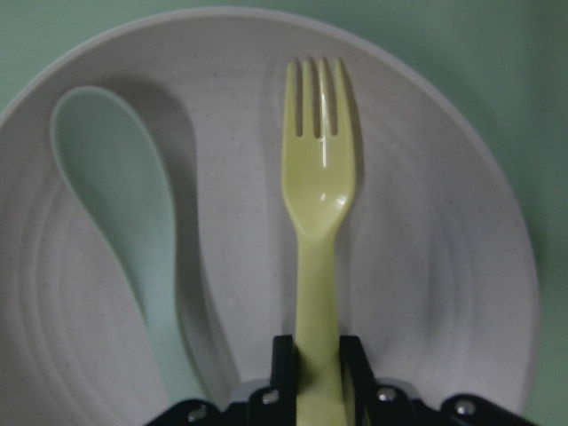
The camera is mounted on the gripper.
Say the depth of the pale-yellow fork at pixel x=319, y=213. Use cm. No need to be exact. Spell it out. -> fifteen centimetres
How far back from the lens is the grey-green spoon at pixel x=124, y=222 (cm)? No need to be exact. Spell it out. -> fifteen centimetres
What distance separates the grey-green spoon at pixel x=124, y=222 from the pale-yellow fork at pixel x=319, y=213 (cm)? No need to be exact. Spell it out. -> seven centimetres
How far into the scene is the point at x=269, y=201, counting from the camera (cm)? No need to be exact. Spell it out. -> sixteen centimetres
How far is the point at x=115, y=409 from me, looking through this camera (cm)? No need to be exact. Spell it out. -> seventeen centimetres
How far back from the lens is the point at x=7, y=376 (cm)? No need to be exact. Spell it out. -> sixteen centimetres
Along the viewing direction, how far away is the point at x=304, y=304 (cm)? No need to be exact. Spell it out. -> fifteen centimetres
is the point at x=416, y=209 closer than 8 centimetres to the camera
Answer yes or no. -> no
